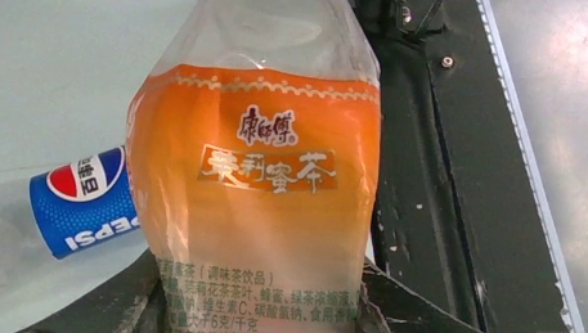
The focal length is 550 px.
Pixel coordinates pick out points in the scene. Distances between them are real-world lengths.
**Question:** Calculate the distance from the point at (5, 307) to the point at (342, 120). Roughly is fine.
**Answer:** Approximately 35 cm

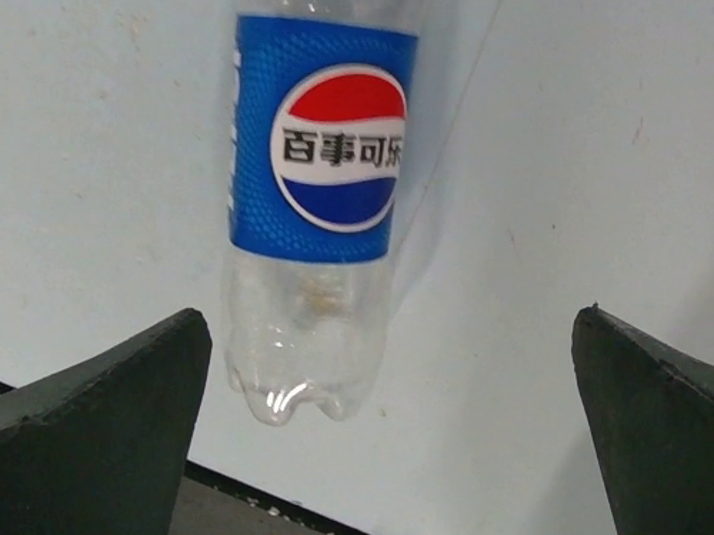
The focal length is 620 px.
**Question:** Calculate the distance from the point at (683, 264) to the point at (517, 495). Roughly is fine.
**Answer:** Approximately 14 cm

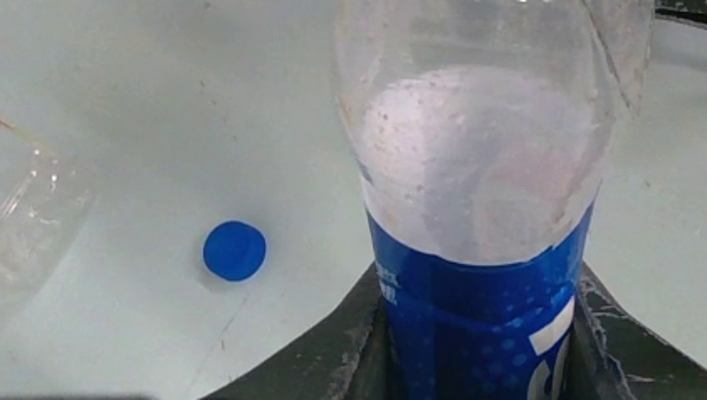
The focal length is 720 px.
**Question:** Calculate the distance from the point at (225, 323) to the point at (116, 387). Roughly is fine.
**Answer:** Approximately 7 cm

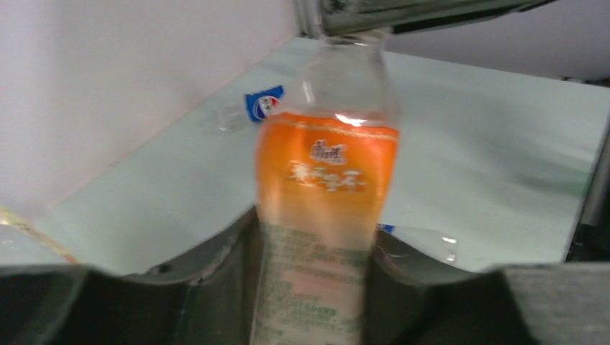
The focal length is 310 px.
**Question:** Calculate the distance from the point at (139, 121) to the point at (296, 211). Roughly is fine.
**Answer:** Approximately 66 cm

